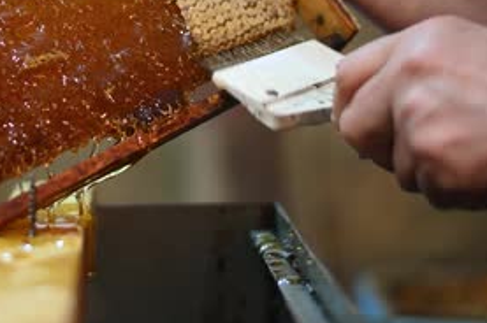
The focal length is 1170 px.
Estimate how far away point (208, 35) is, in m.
0.766
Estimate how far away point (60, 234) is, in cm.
75.4
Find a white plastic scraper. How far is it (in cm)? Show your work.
Pixel: (285, 85)
Endpoints: (218, 86), (333, 81)
Apparent size = √((333 − 218)² + (86 − 81)²) = 115 px
True size ≈ 7.0 cm
Distance from the camera = focal length × true size / apparent size = 1170 × 7.0 / 115 = 71.2 cm
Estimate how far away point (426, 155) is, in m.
0.650
